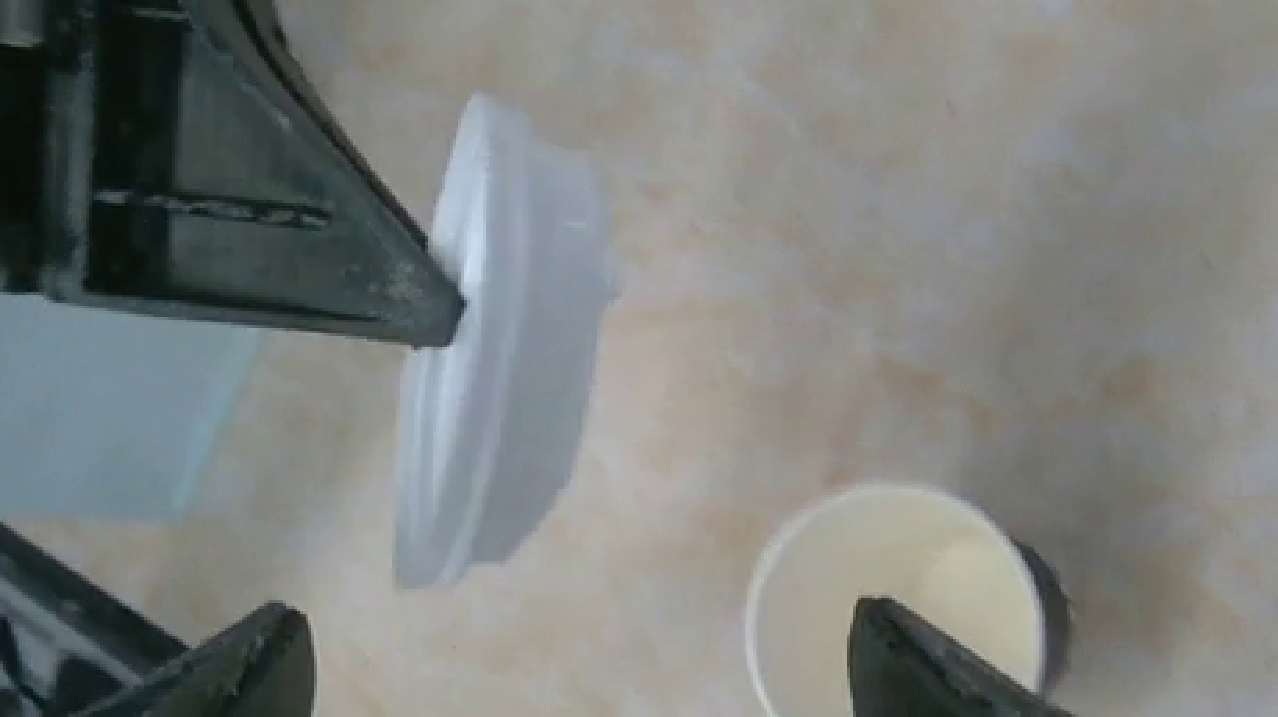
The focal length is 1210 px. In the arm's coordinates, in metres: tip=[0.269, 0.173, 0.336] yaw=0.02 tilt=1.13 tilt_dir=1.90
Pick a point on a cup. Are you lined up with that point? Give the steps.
Cup: at (893, 540)
Spot straight below the gripper: (1099, 644)
Error right in the picture ≈ -0.039 m
Error up in the picture ≈ 0.031 m
Picture right, in the arm's axes = (cos(yaw), sin(yaw)) = (cos(0.02), sin(0.02)) = (1.000, 0.020)
Picture up, in the arm's axes = (-sin(yaw), cos(yaw)) = (-0.020, 1.000)
Move = error right × picture right + error up × picture up = -0.039 × (1.000, 0.020) + 0.031 × (-0.020, 1.000) = (-0.040, 0.030) m
Target = tip + move = (0.269, 0.173) + (-0.040, 0.030) = (0.229, 0.203) m
Length of the move = √((-0.040)² + 0.030²) = 0.050 m
Lined up (within 0.02 m)? 0.050 ≥ 0.02, so no
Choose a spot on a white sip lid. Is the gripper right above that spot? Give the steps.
White sip lid: at (493, 390)
Spot straight below the gripper: (1099, 644)
Error right in the picture ≈ -0.023 m
Error up in the picture ≈ 0.033 m
Picture right, in the arm's axes = (cos(yaw), sin(yaw)) = (cos(0.02), sin(0.02)) = (1.000, 0.020)
Picture up, in the arm's axes = (-sin(yaw), cos(yaw)) = (-0.020, 1.000)
Move = error right × picture right + error up × picture up = -0.023 × (1.000, 0.020) + 0.033 × (-0.020, 1.000) = (-0.024, 0.033) m
Target = tip + move = (0.269, 0.173) + (-0.024, 0.033) = (0.245, 0.206) m
Length of the move = √((-0.024)² + 0.033²) = 0.041 m
Lined up (within 0.02 m)? 0.041 ≥ 0.02, so no
